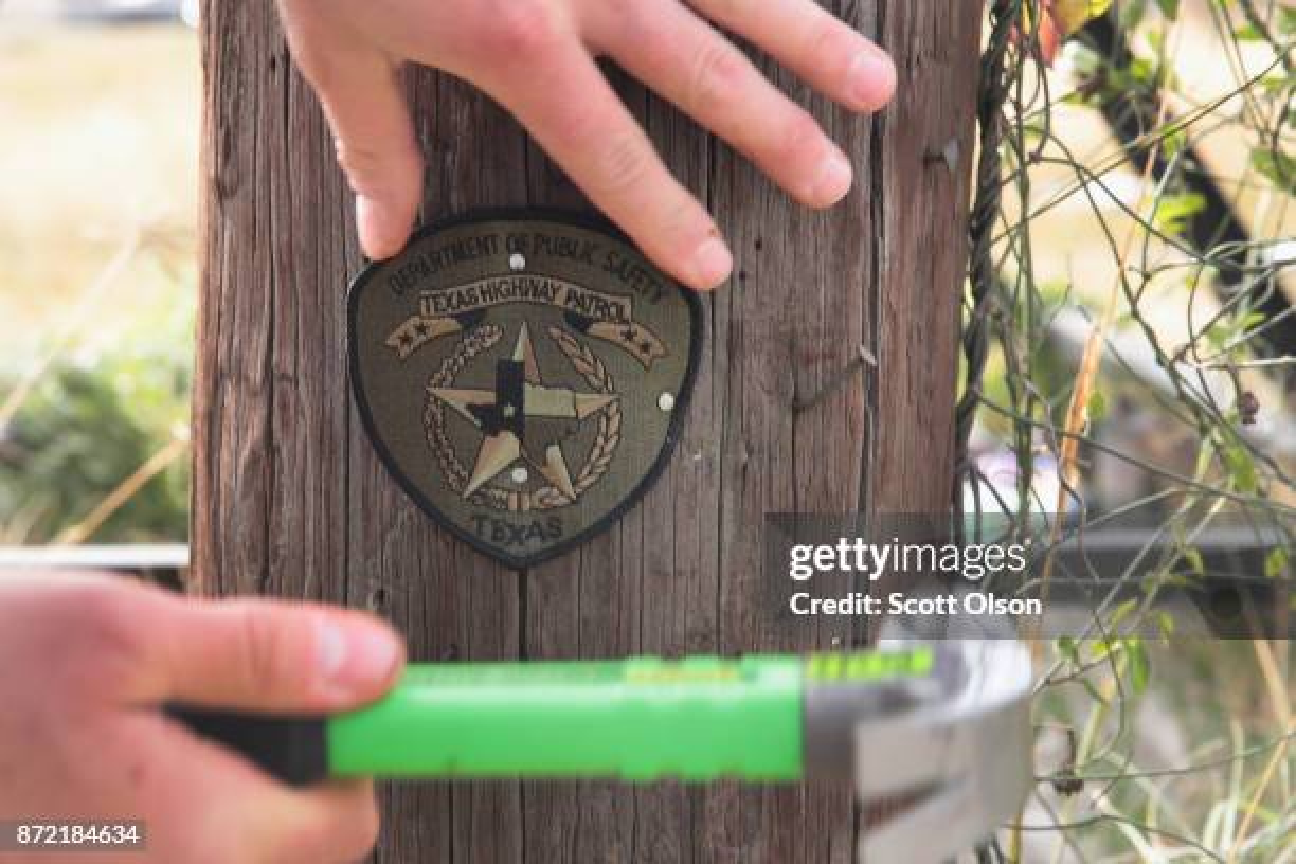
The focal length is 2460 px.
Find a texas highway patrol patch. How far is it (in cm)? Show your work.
Location: (522, 375)
Opposite edges: (373, 265), (653, 477)
Size in pixels = √((653 - 373)² + (477 - 265)²) = 351 px
Actual size ≈ 9.8 cm
Depth = focal length × actual size / size in pixels = 2460 × 9.8 / 351 = 68.7 cm
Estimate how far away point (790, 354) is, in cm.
68.5
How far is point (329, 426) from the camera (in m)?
0.70
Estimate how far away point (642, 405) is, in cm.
68.6
